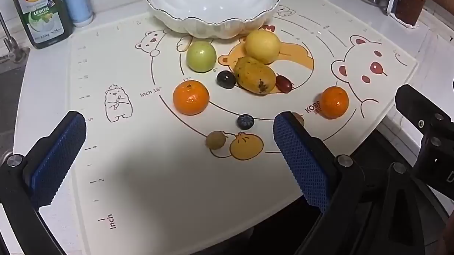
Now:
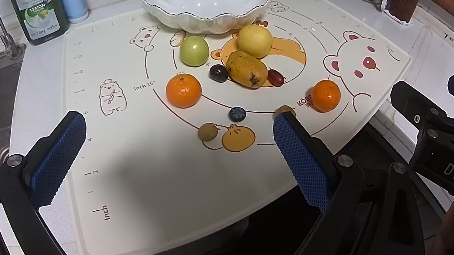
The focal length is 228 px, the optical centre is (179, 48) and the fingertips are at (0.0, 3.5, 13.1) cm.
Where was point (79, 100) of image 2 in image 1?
[84, 106]
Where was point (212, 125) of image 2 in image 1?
[220, 133]
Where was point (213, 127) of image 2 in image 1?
[221, 134]
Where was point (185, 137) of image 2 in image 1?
[192, 145]
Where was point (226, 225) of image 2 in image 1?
[232, 235]
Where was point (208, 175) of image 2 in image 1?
[215, 184]
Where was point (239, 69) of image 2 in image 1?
[248, 76]
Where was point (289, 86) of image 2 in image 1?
[297, 92]
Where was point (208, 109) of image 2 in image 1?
[216, 116]
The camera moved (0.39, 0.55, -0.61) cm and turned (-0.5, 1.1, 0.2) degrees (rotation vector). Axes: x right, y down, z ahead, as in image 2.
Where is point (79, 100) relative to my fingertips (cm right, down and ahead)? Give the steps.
Match in image 1: (84, 106)
Lens distortion: too large to triangulate
Estimated depth ≈ 32.6 cm
Right of the camera ≈ -15.7 cm
Down from the camera ≈ 8.1 cm
Offset = (right, down, depth) − fingertips = (-15.7, 8.1, 32.6) − (0.0, 3.5, 13.1) = (-15.7, 4.6, 19.5) cm
If I closed now, would that point be between the fingertips? no
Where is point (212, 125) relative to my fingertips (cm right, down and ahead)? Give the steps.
Match in image 1: (220, 133)
Lens distortion: small
Corrected for the turn = (220, 133) rotated by (0.5, -1.1, -0.2) degrees = (216, 130)
Shift in y = 130 − 125 = 5 px, too small to triangulate
Estimated depth ≈ 25.8 cm
Right of the camera ≈ 3.9 cm
Down from the camera ≈ 9.2 cm
Offset = (right, down, depth) − fingertips = (3.9, 9.2, 25.8) − (0.0, 3.5, 13.1) = (3.9, 5.7, 12.7) cm
If I closed now, would that point be between the fingertips? no
